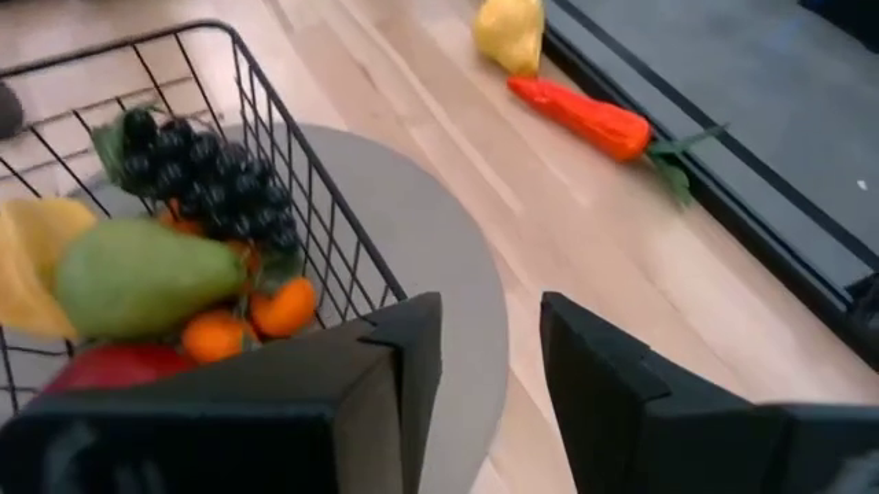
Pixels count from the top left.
### Pulling the long red-orange carrot to centre it in the picture: is the trailing edge its right or left side?
right

### When rendering a z-buffer whose values increase with distance from the camera, which has the larger value, the green pear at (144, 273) or the long red-orange carrot?
the long red-orange carrot

### Suppose the image were accidentally flipped horizontally. Would the green pear then show up to the left or right of the long red-orange carrot?
right

### A robot reported the green pear as the more distant object compared with the long red-orange carrot. Was that report accurate?
no

